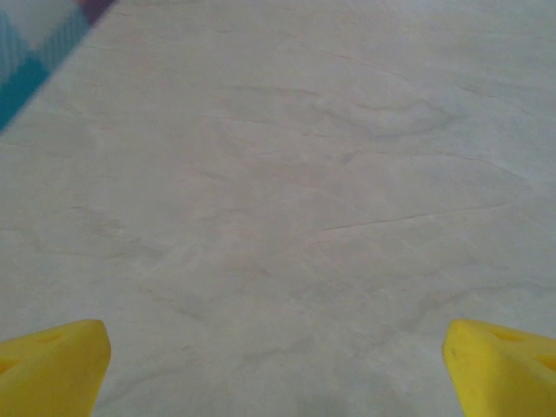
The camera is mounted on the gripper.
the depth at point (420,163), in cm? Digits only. 20.4
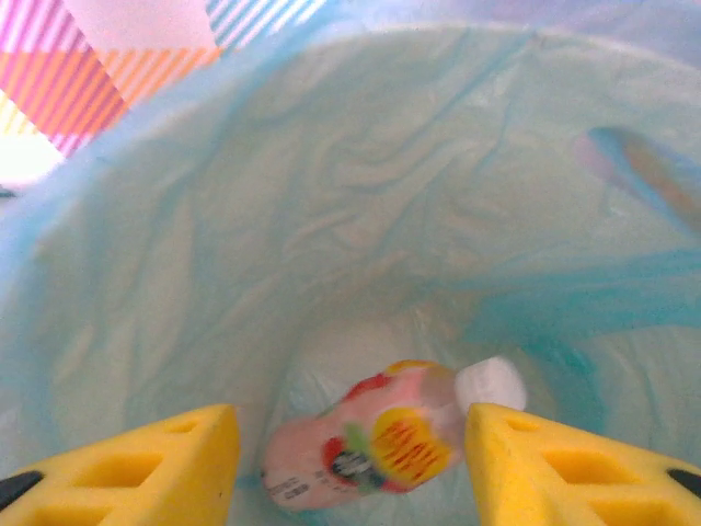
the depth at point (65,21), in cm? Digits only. 28.3
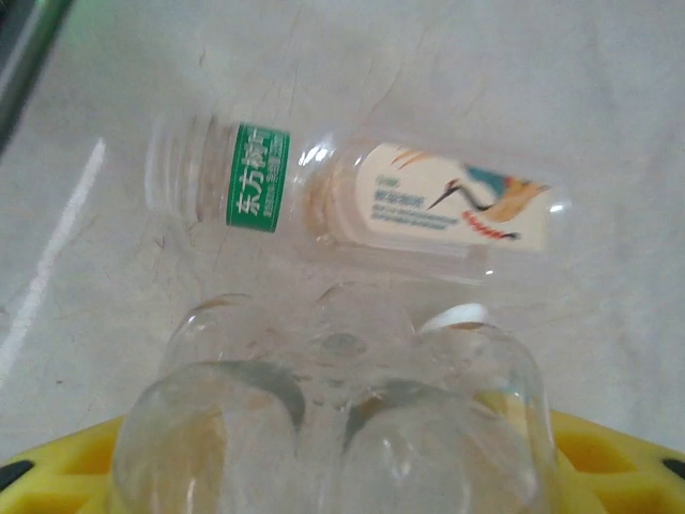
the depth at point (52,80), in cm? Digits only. 17.5
